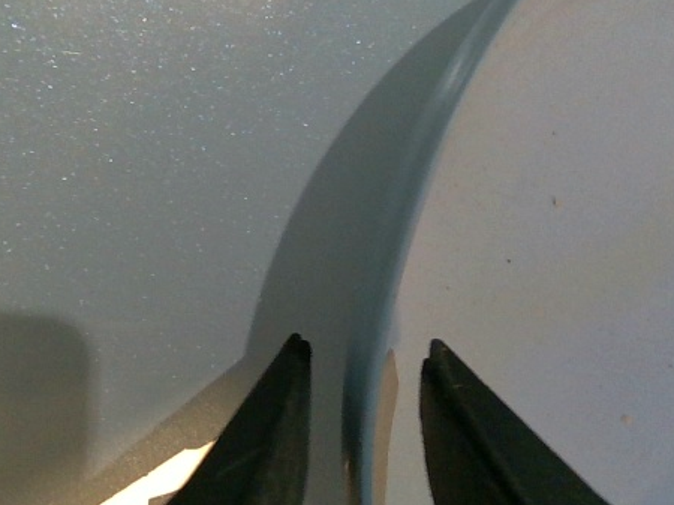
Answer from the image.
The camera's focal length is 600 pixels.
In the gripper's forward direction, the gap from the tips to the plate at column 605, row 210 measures four centimetres.
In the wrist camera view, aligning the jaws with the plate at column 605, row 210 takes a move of six centimetres right and one centimetre up.
